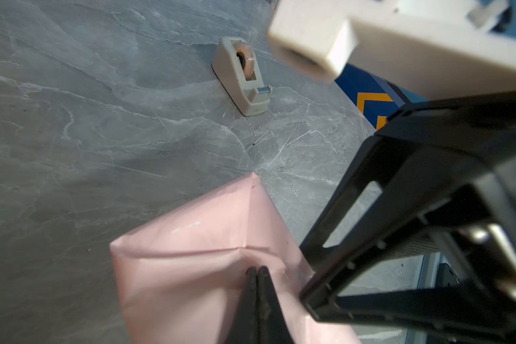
Give the depth of the beige tape dispenser at (243,77) relative to the camera. Use a full sentence.
=> The camera sees the beige tape dispenser at (243,77) at a depth of 12.2 inches.
Using the camera on the wrist, should the hand be nudged up or down to point right at the beige tape dispenser at (243,77)? Use a full sentence.
=> For the jaws to point directly at the beige tape dispenser at (243,77), the camera frame direction is up.
what's the side-to-side gap from the fingers to the beige tape dispenser at (243,77)
Use a full sentence.
=> The left/right gap between the gripper fingers and the beige tape dispenser at (243,77) measures 0.8 inches left.
